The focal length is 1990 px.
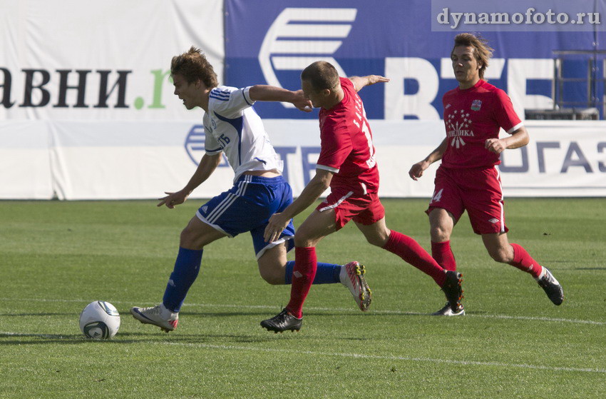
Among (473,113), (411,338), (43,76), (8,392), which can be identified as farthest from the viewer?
(43,76)

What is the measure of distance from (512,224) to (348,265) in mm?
19651

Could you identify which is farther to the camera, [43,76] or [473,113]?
[43,76]

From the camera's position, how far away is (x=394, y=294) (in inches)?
666

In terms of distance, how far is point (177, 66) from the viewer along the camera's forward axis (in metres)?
12.9

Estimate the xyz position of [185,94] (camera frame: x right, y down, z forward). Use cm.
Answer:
(-76, -68, 1295)

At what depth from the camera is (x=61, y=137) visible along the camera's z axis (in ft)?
127

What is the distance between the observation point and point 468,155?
14844 millimetres

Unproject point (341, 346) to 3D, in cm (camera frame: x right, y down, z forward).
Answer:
(23, 87, 1176)

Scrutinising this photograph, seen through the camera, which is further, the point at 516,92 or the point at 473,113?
the point at 516,92

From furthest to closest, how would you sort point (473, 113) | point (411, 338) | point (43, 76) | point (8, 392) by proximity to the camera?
point (43, 76) → point (473, 113) → point (411, 338) → point (8, 392)

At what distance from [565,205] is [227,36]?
1170 cm

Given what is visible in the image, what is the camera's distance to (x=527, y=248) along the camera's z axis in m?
25.1

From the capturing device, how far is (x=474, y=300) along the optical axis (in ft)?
53.1

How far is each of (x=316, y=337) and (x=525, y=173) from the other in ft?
91.9

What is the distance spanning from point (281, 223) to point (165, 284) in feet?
21.5

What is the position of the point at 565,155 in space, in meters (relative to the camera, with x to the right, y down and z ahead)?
(5.24, -0.87, 39.91)

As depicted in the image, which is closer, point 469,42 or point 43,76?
point 469,42

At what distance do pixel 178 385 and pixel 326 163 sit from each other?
8.49 ft

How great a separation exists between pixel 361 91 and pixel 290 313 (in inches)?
1482

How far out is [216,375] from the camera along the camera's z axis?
10.0 metres

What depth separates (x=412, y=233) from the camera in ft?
94.7

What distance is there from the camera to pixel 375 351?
11.4m
